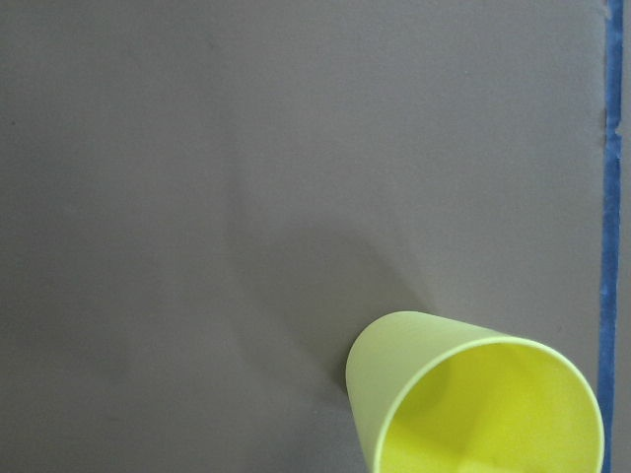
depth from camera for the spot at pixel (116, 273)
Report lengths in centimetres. 19.5 centimetres
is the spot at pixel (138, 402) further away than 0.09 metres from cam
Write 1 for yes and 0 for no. 1
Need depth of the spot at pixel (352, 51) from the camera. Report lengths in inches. 8.1 inches
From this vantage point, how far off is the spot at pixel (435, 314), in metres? 0.220 metres
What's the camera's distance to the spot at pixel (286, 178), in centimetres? 20.4 centimetres
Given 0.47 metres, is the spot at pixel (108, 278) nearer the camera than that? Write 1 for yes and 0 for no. 1
